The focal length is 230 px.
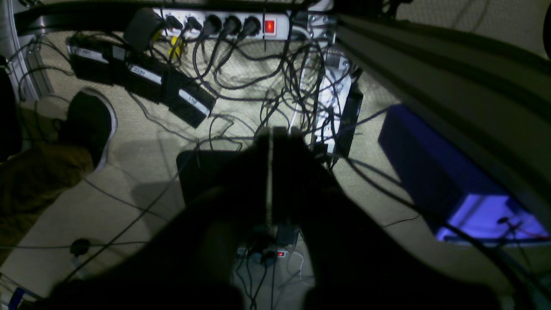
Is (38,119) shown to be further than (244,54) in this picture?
Yes

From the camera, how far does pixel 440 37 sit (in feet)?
0.63

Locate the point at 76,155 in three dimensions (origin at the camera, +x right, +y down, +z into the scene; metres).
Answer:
(-0.591, -0.007, 0.674)

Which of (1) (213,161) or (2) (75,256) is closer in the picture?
(1) (213,161)

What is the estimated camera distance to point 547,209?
0.361ft

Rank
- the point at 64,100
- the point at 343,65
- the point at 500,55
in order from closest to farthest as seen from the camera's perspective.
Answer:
1. the point at 500,55
2. the point at 343,65
3. the point at 64,100

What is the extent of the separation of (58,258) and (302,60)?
1.51 m

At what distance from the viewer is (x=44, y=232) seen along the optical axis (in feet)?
3.70

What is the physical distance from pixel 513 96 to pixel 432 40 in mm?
92

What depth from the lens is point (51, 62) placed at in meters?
0.68

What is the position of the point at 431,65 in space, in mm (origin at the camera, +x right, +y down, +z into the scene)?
(126, -76, 192)

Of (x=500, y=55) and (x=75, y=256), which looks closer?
(x=500, y=55)

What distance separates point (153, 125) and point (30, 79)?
1.182 ft

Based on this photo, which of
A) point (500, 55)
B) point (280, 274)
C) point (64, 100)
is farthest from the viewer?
point (280, 274)

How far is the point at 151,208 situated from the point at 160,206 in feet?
0.16

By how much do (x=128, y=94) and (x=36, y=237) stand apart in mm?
1025

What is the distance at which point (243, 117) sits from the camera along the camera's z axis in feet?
2.52

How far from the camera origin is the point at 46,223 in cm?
109.1

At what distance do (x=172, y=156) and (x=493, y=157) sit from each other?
2.985 ft

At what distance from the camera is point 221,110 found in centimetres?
75.7

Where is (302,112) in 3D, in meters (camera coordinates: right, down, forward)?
(0.072, -0.137, 0.713)

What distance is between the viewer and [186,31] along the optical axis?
53.6cm

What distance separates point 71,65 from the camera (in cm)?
62.7
